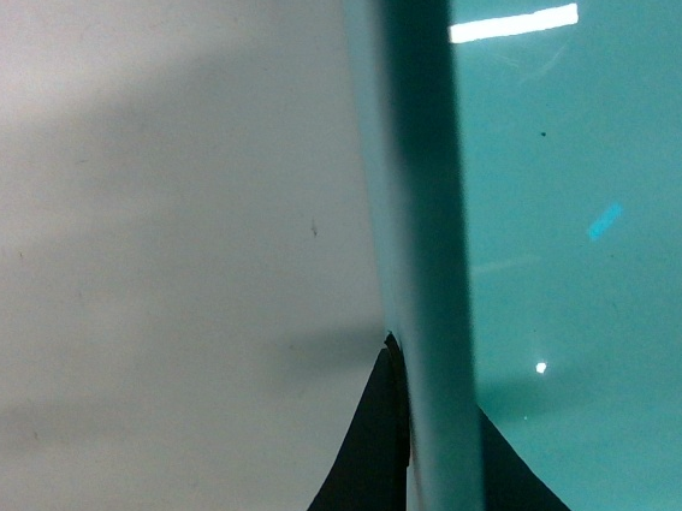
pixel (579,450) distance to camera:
14.3cm.
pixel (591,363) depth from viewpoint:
13.7cm.
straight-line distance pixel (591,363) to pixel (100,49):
15.0cm.
